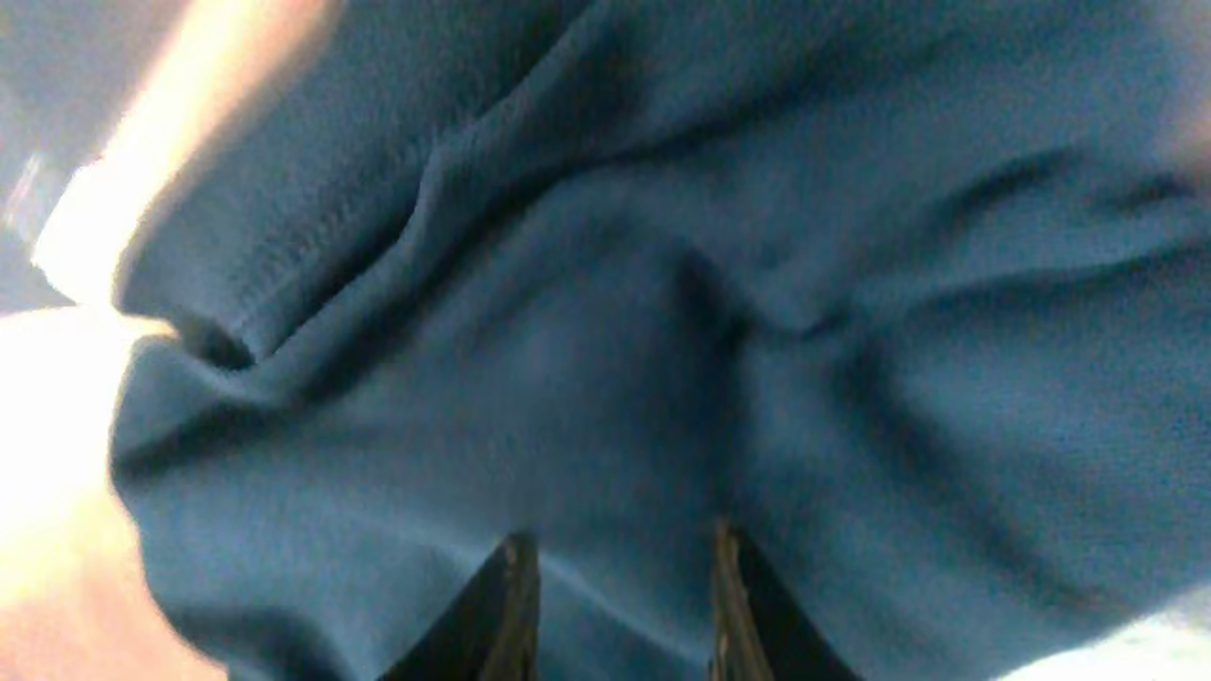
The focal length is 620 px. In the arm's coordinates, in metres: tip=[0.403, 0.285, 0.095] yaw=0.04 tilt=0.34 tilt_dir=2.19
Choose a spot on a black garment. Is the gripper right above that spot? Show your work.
Black garment: pixel (632, 271)
Going straight down, the gripper lands at: (650, 435)
Gap right in the image ≈ -0.005 m
Gap up in the image ≈ 0.043 m
Image right, in the arm's axes = (cos(yaw), sin(yaw)) = (cos(0.04), sin(0.04)) = (0.999, 0.040)
Image up, in the arm's axes = (-sin(yaw), cos(yaw)) = (-0.040, 0.999)
Move = gap right × image right + gap up × image up = -0.005 × (0.999, 0.040) + 0.043 × (-0.040, 0.999) = (-0.007, 0.043) m
New position = tip + move = (0.403, 0.285) + (-0.007, 0.043) = (0.396, 0.328) m
Length of the move = √((-0.007)² + 0.043²) = 0.044 m
Lined up (within 0.02 m)? 0.044 ≥ 0.02, so no
